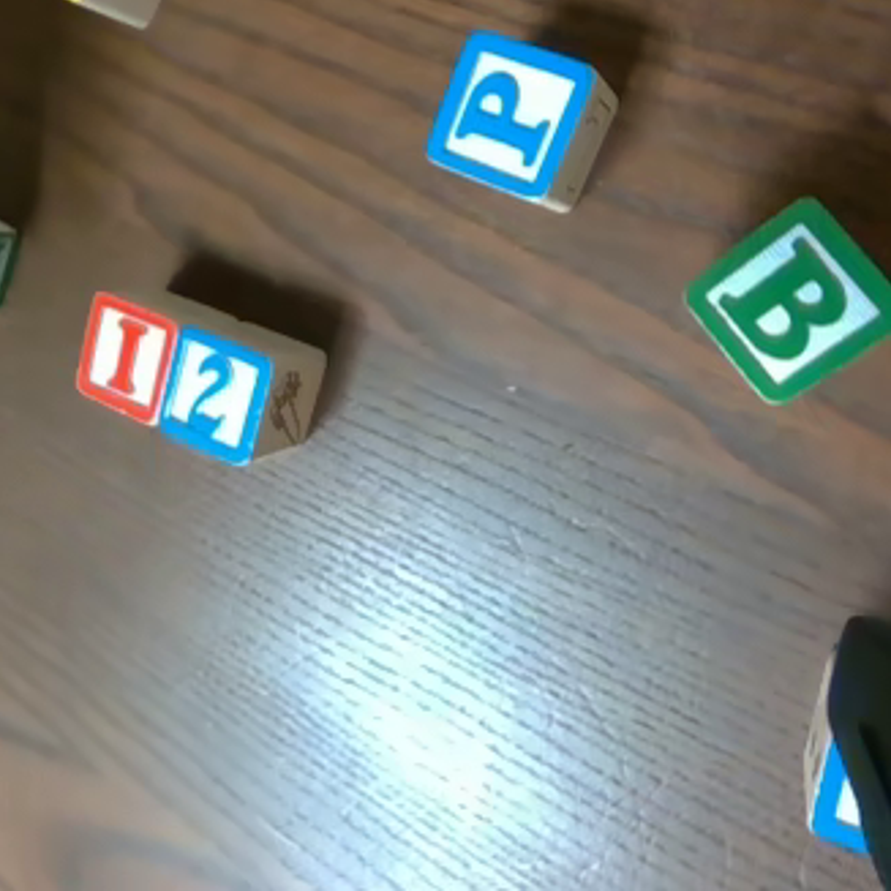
**Compared to the block at 794,303, is the blue-edged cube at 529,110 more to the left or to the right in this photo?**
left

**in the photo, does the blue-edged cube at 529,110 have to go down or up to get to the block at 794,303?**
down

**Can you tell me if the blue-edged cube at 529,110 is narrow enough for a gripper that opens to 6 cm? Reply YES or NO.**
YES

